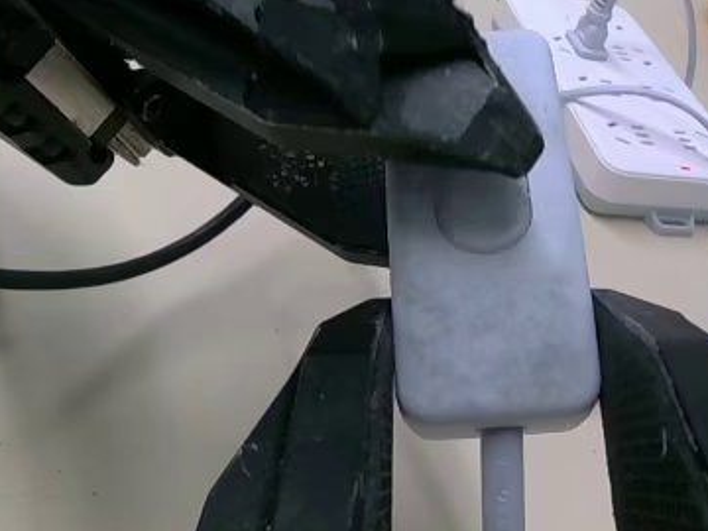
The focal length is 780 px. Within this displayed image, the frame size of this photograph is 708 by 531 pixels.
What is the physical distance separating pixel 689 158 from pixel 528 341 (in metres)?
0.30

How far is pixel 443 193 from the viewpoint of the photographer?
94mm

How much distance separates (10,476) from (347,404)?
0.17m

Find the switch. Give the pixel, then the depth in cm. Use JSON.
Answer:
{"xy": [492, 294], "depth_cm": 9.2}

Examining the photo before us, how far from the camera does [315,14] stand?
0.275ft

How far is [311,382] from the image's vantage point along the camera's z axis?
0.253 ft

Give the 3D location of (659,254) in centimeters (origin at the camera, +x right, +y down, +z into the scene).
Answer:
(13.5, -0.5, 33.2)

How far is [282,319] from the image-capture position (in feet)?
0.85

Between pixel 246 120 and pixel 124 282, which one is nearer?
pixel 246 120

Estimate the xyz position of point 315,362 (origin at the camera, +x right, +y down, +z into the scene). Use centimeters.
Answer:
(-0.4, 1.0, 8.0)

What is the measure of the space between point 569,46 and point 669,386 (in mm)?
378

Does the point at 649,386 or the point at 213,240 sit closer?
the point at 649,386

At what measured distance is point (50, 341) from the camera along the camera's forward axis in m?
0.24

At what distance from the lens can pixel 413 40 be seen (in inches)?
3.50

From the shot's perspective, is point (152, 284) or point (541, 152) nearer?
point (541, 152)

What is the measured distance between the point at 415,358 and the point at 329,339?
13 millimetres

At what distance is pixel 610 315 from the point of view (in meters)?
0.09

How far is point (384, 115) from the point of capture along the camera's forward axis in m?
0.09
